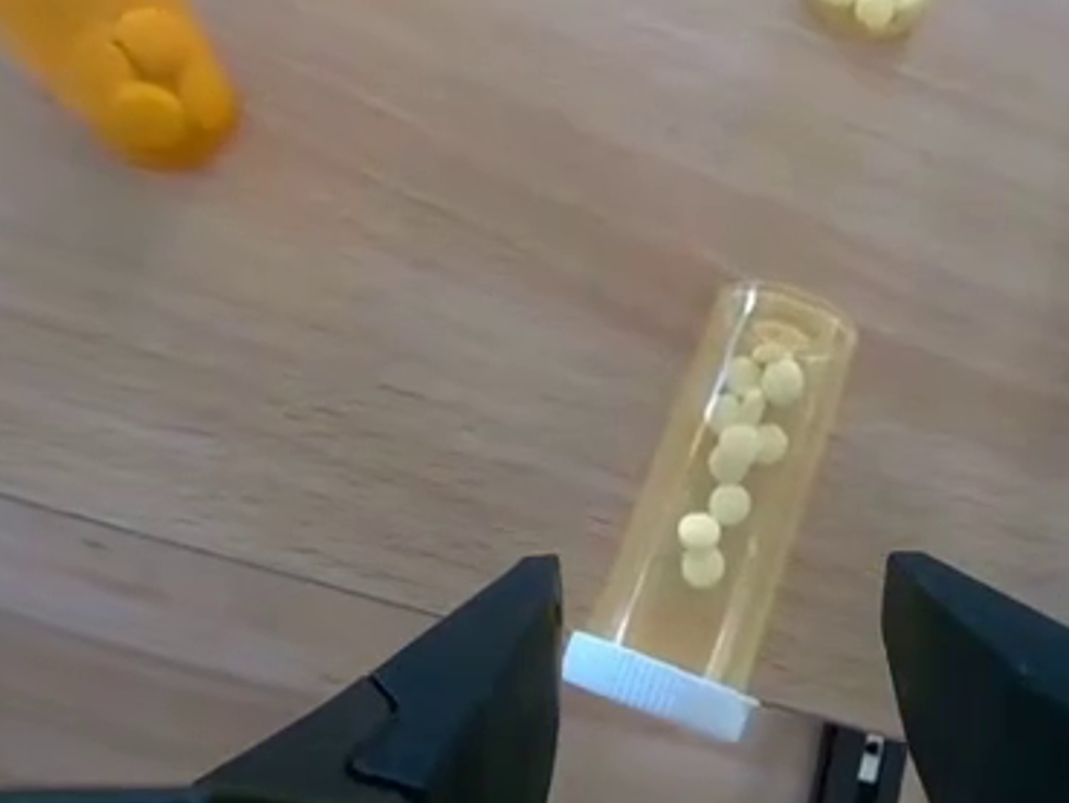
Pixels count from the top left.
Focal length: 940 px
| the pale yellow bottle @ column 667, row 645 width estimate (centimetres) | 2.5 |
| the pale yellow bottle @ column 667, row 645 estimated length (centimetres) | 7.2 |
